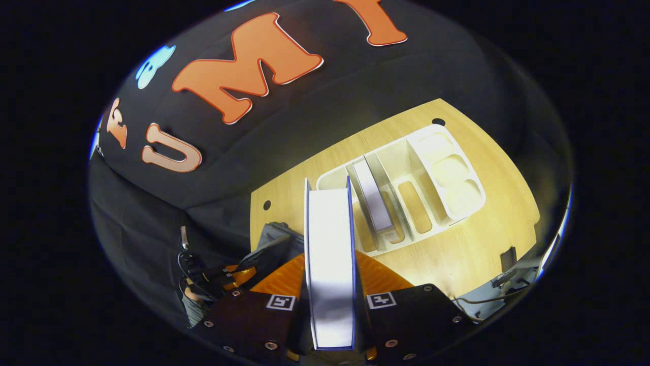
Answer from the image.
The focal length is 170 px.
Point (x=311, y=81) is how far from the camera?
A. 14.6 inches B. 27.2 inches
A. 14.6 inches
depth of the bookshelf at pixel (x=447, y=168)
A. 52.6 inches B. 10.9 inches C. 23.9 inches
B. 10.9 inches
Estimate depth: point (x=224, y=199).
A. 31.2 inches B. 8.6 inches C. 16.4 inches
A. 31.2 inches
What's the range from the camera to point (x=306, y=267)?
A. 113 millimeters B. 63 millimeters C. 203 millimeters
A. 113 millimeters
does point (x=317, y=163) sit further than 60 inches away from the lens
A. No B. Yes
A. No
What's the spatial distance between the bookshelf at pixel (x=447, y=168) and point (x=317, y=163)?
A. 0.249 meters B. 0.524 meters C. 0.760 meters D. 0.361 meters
B. 0.524 meters
